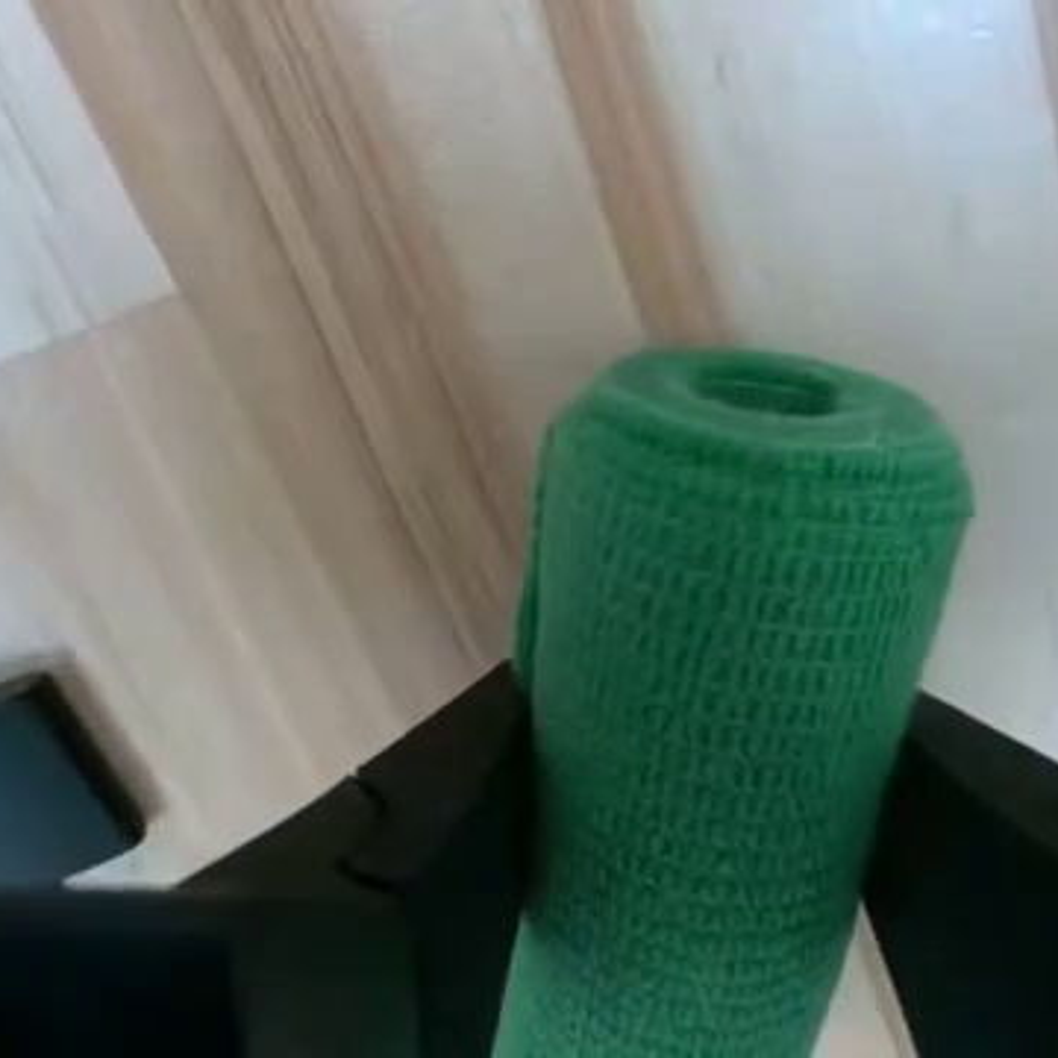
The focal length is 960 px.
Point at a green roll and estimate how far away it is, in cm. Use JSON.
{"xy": [742, 677], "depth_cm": 7.5}
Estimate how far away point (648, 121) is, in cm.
9.2
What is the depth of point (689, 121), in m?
0.092
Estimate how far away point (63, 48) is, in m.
0.090
